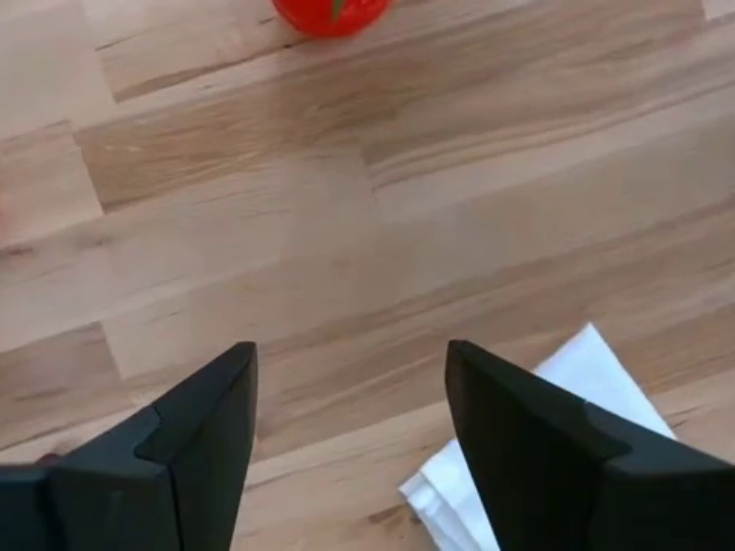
viewer distance to the red toy tomato at pixel column 323, row 29	18.9 cm
gripper lateral delta to the red toy tomato at pixel column 323, row 29	0.6 cm to the left
